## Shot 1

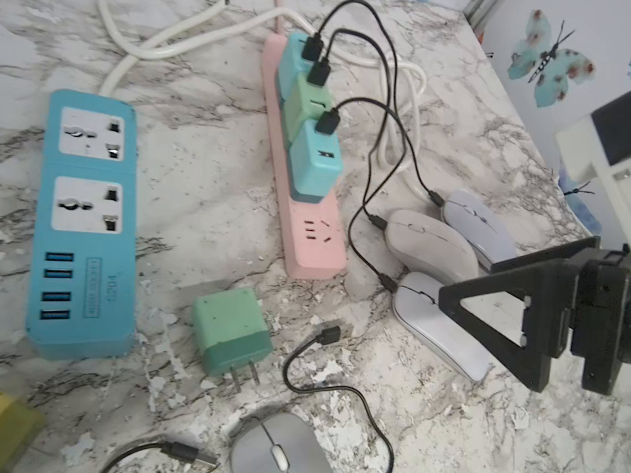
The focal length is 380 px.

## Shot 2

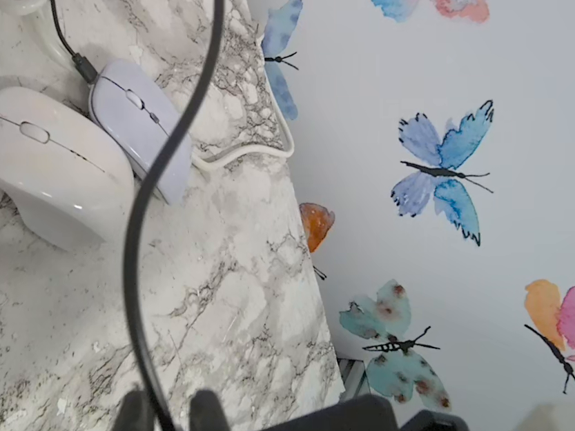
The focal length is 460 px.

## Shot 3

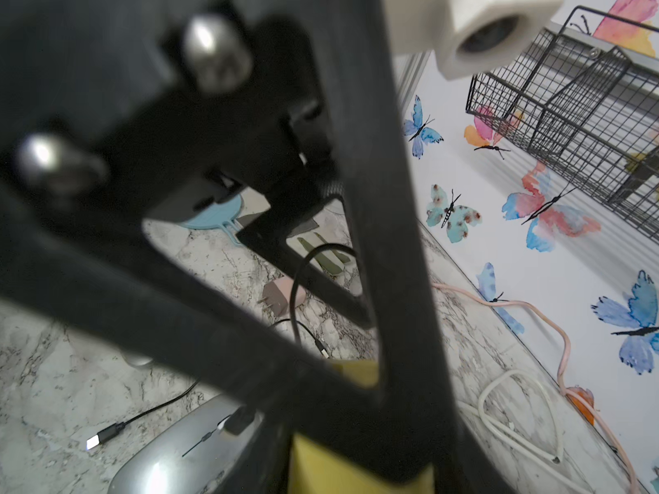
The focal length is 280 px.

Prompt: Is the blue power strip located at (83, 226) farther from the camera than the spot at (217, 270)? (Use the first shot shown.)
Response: no

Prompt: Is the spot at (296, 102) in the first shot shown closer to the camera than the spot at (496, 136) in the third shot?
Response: yes

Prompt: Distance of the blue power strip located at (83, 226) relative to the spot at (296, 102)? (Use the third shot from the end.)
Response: 16.6 centimetres

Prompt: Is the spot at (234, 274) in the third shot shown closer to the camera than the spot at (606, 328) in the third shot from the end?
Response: no

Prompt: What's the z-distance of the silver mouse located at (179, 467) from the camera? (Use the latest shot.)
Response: 24.1 centimetres

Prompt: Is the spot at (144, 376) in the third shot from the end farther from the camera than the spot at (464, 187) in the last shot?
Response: no

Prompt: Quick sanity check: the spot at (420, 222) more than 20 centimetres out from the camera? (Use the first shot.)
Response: yes

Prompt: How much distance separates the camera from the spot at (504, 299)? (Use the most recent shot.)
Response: 52.8 centimetres

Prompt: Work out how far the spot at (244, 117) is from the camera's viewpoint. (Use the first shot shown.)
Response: 36.0 centimetres

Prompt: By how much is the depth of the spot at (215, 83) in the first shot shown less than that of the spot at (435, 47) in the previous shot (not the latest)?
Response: 16.4 centimetres

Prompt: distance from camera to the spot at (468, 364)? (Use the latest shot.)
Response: 41.3 centimetres

